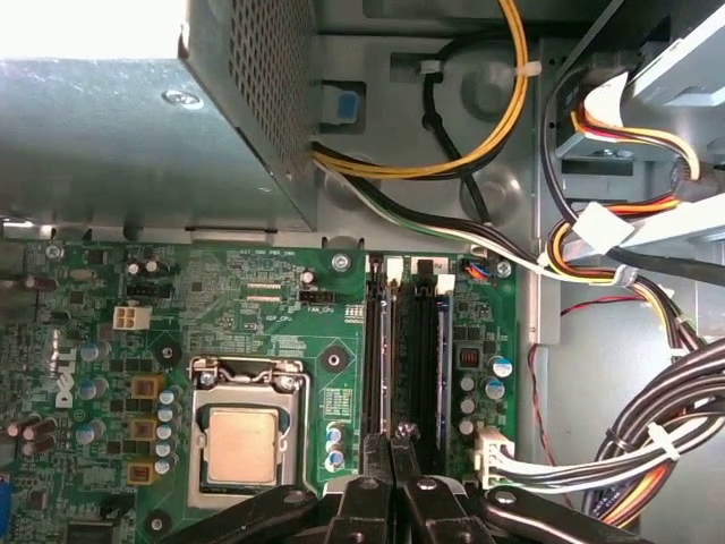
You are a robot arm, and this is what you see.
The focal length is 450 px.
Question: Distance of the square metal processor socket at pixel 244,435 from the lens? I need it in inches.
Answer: 7.6 inches

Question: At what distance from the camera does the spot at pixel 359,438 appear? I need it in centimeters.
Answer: 19.1 centimeters

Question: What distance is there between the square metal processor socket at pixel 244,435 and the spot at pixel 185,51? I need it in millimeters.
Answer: 164 millimeters

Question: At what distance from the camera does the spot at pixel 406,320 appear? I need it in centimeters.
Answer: 19.0 centimeters

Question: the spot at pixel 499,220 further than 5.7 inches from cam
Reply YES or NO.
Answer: YES

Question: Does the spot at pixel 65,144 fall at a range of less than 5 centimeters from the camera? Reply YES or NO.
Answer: NO

